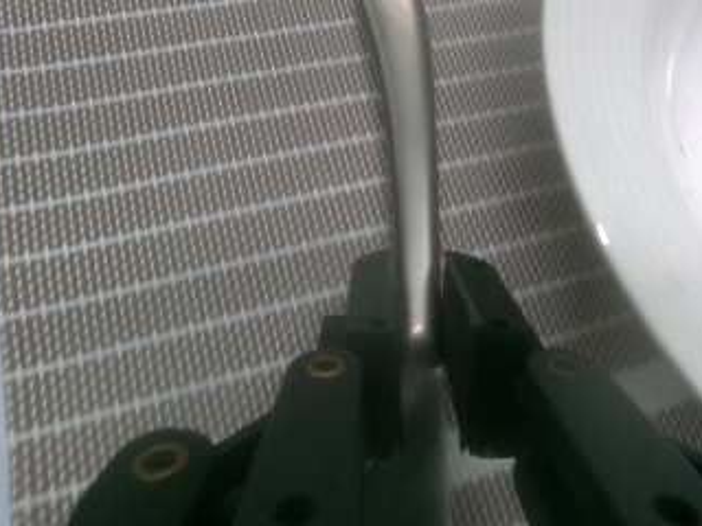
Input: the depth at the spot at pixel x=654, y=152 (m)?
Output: ~0.101 metres
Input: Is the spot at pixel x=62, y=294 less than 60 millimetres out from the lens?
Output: no
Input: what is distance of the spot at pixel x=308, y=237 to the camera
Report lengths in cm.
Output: ~11.7 centimetres
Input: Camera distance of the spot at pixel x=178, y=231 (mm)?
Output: ~115 millimetres
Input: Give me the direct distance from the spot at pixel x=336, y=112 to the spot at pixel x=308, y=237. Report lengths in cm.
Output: ~3.6 centimetres
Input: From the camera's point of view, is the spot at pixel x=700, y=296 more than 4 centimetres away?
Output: yes
